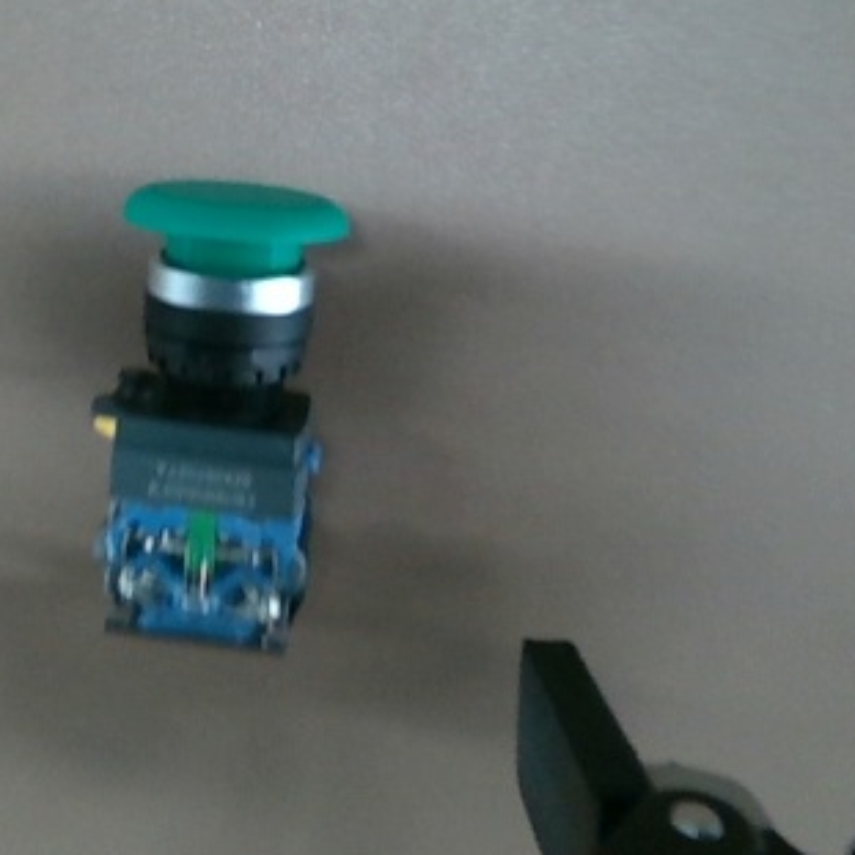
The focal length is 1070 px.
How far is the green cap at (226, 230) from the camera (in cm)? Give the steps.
Physical span ≈ 3.1 cm
Edge pixels: (158, 230), (347, 230)
Span in the image = 347 - 158 = 189 px
Distance from the camera = focal length × physical span / span in the image = 1070 × 3.1 / 189 = 17.6 cm
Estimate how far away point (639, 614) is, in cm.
20.6
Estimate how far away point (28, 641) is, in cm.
21.6
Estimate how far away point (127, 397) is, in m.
0.188
